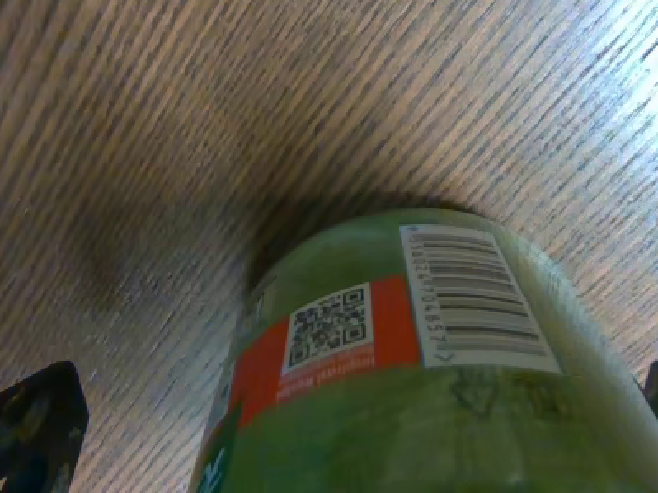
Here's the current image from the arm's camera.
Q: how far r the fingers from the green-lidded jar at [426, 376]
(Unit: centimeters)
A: 4.1 centimeters
